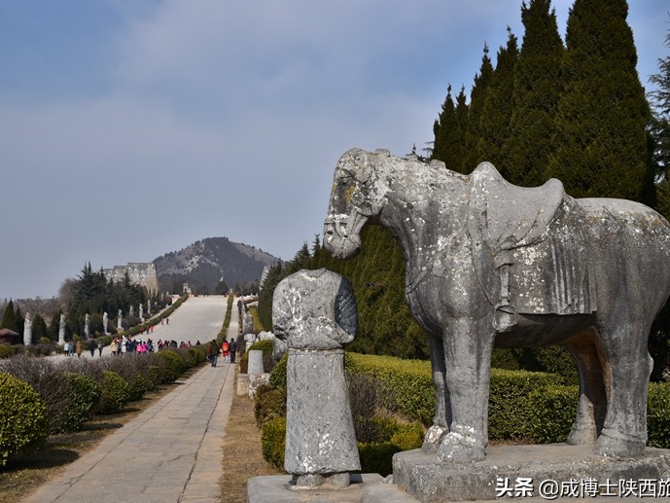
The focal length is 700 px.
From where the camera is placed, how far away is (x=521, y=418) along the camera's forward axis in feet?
35.7

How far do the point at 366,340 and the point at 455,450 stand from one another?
1883 cm

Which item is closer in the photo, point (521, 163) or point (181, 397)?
point (521, 163)

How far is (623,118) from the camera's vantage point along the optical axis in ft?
39.5

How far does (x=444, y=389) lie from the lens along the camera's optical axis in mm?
4759

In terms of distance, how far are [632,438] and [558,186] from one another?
1640 millimetres

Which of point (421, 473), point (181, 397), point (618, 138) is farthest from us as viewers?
point (181, 397)

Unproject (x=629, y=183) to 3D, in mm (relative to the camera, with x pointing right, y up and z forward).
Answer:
(4878, 1127, 11685)

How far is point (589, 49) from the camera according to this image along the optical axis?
42.2ft

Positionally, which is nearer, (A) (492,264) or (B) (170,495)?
(A) (492,264)

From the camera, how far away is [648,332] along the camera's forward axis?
14.8ft

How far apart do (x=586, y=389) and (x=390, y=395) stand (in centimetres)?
897

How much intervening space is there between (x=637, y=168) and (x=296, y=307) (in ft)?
27.9

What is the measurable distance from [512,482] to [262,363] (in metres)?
17.1

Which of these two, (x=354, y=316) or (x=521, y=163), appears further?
(x=521, y=163)

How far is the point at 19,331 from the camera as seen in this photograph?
63.6 m

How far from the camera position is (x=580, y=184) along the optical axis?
39.5 ft

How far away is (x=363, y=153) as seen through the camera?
14.8ft

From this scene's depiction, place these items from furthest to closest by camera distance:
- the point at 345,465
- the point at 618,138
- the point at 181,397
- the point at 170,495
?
the point at 181,397 > the point at 618,138 > the point at 170,495 > the point at 345,465

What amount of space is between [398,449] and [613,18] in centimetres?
906

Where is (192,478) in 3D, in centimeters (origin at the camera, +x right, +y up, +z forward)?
(-195, -308, 949)

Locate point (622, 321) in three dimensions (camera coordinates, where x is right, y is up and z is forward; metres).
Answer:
(1.79, -0.44, 4.38)

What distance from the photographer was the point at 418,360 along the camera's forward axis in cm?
1618
